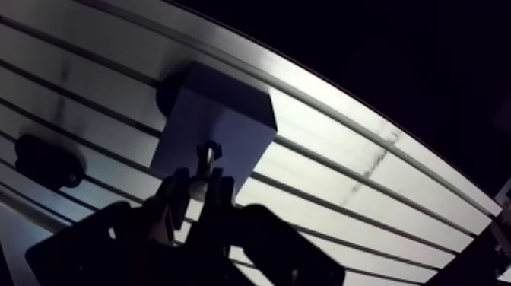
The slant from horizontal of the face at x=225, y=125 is 1 degree.
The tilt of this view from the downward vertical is 31 degrees.
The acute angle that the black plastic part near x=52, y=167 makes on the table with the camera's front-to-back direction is 58 degrees.
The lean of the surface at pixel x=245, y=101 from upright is 0 degrees.
